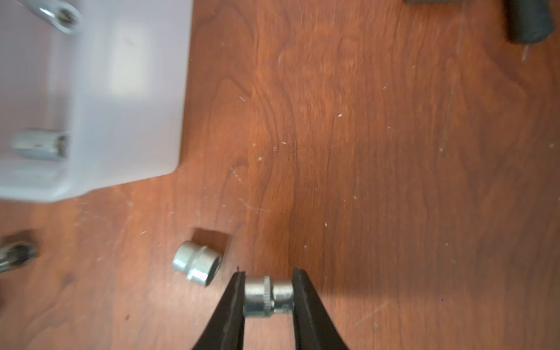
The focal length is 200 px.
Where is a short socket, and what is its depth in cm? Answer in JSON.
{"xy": [197, 260], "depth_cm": 10.9}
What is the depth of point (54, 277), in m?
0.129
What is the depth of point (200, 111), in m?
0.126
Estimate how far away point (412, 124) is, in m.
0.120
